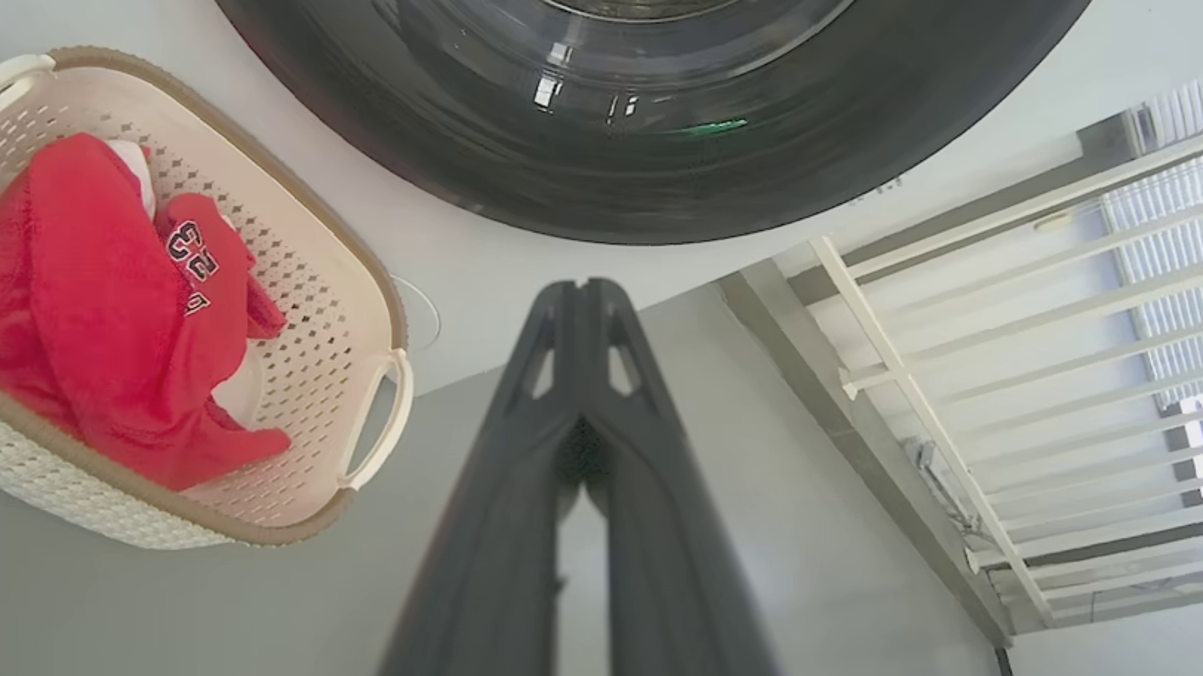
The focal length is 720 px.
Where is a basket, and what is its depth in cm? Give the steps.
Pixel: (82, 89)
Endpoints: (15, 495), (252, 140)
Span in the image = √((252 − 15)² + (495 − 140)²) = 427 px
True span ≈ 25.2 cm
Depth = focal length × true span / span in the image = 720 × 25.2 / 427 = 42.5 cm
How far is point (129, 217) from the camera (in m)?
0.423
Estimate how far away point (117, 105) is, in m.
0.460
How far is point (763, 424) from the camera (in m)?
1.588
